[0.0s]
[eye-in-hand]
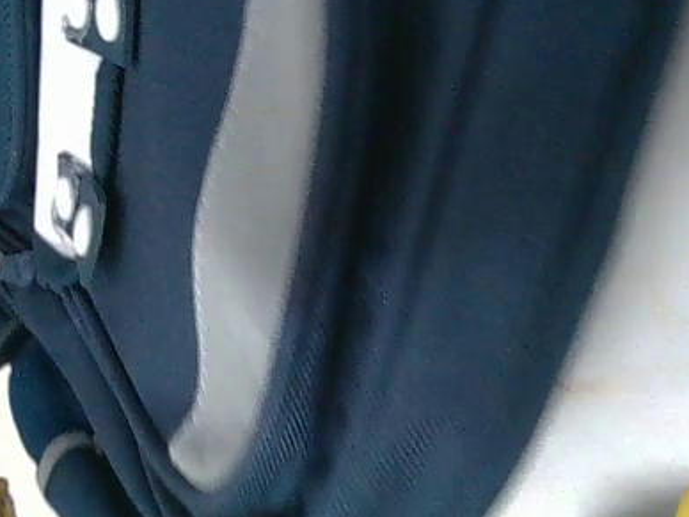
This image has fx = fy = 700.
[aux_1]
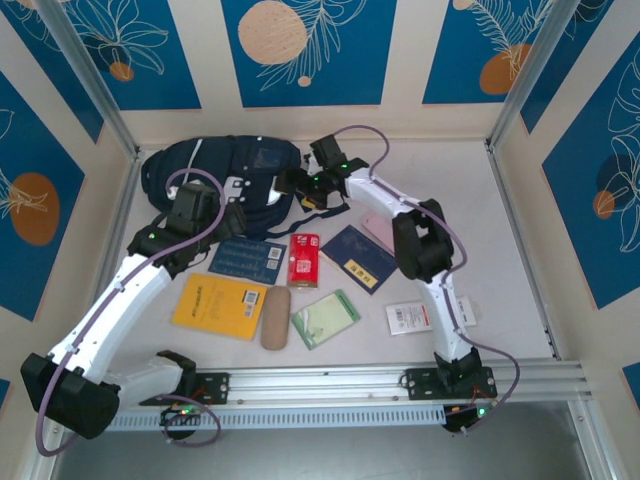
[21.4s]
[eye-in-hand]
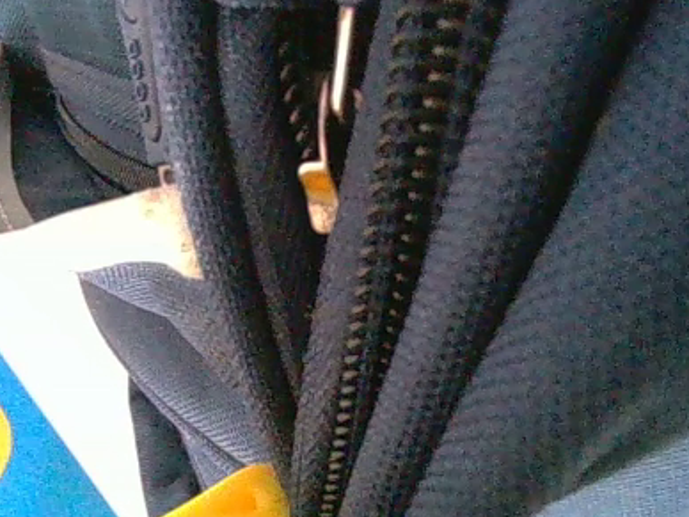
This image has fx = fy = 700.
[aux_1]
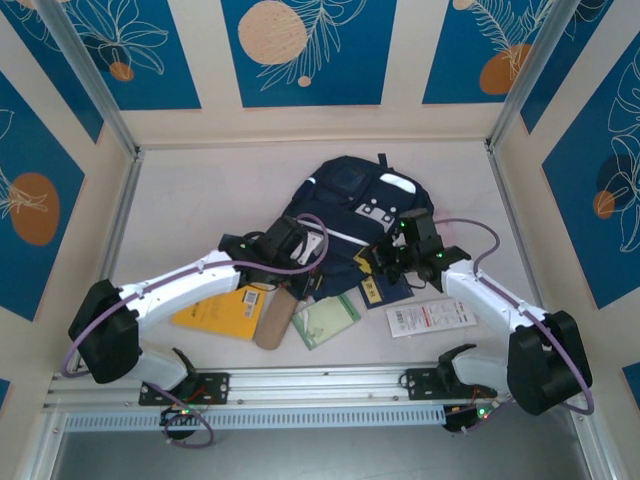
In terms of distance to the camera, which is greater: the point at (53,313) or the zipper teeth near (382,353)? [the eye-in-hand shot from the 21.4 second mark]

The point at (53,313) is further away.

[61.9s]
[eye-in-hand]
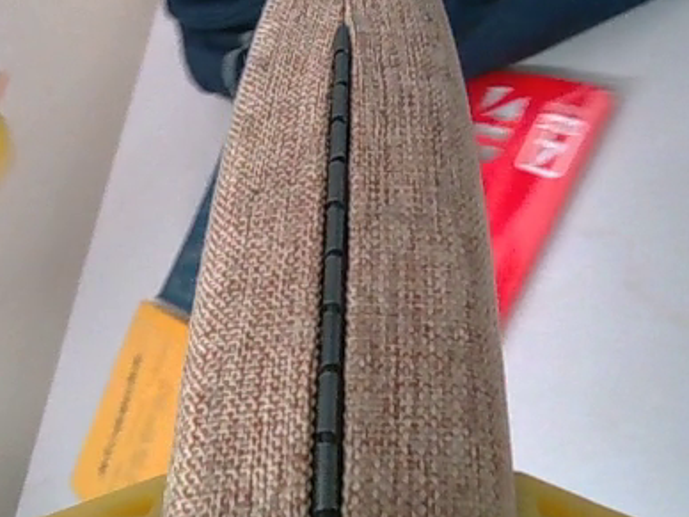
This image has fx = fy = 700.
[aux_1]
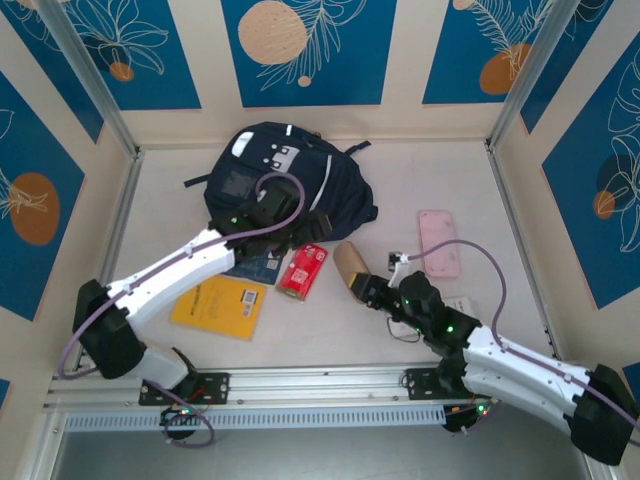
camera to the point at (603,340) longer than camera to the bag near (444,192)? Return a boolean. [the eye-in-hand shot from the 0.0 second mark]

True

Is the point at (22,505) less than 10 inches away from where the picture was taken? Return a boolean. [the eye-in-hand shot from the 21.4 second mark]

False

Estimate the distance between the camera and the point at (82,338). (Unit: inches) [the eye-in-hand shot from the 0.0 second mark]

8.2 inches, roughly.

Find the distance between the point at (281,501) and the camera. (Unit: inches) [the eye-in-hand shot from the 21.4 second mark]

3.1 inches from the camera.

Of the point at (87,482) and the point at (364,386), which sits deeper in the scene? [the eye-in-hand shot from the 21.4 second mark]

The point at (87,482) lies farther out.

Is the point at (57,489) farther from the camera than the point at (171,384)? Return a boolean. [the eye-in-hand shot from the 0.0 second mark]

True

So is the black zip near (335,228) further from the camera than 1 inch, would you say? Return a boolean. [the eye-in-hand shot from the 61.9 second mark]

True

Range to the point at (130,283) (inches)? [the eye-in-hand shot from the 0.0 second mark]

6.9 inches.

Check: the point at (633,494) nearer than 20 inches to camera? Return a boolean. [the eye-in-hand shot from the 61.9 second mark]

True

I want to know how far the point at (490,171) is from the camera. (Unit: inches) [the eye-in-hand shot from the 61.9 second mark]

Roughly 10.7 inches from the viewpoint.

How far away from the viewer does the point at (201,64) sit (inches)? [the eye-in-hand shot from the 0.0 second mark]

Around 5.4 inches.

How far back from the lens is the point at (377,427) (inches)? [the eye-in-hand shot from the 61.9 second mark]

Maybe 2.5 inches.

